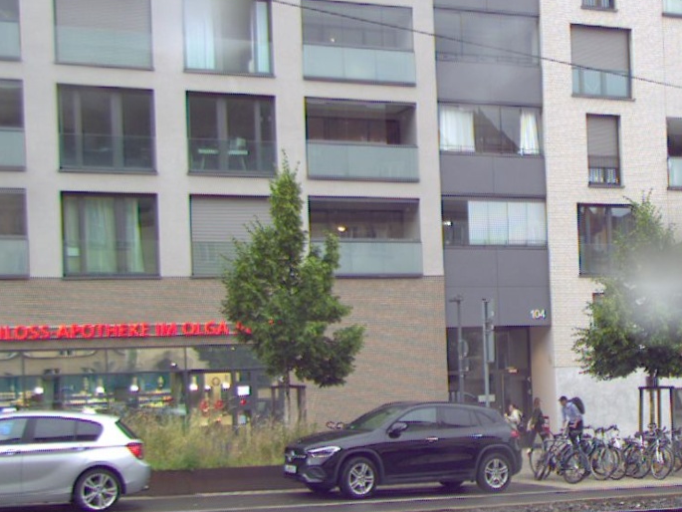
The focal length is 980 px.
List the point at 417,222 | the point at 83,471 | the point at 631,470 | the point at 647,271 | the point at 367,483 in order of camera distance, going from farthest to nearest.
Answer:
1. the point at 417,222
2. the point at 647,271
3. the point at 631,470
4. the point at 367,483
5. the point at 83,471

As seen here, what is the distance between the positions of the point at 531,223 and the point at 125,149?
41.1 feet

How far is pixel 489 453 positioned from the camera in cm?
1745

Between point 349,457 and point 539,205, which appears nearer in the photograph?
point 349,457

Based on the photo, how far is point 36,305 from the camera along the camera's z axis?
2826cm

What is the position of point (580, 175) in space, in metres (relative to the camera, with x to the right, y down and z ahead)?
(7.93, -2.57, 32.07)

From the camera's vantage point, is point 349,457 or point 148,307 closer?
point 349,457

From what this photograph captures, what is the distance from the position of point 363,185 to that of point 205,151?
4.70 m

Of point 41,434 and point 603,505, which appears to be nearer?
point 603,505

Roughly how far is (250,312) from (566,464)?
25.0ft

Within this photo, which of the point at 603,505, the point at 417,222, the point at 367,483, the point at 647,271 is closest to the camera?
the point at 603,505

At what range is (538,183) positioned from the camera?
3181 centimetres

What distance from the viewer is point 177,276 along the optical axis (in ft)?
95.5

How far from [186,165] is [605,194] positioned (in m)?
13.4

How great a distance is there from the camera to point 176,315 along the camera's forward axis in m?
29.0

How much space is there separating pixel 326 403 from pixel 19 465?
1580 centimetres

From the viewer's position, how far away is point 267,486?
698 inches

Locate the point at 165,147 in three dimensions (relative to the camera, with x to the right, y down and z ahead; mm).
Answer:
(-4845, -2887, 29492)

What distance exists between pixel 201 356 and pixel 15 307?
198 inches

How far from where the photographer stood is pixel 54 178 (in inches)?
1135

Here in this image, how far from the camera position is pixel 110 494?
14768mm

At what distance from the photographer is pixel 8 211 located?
33949 millimetres

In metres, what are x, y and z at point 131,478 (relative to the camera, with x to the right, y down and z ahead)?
(-3.08, 3.21, 14.98)
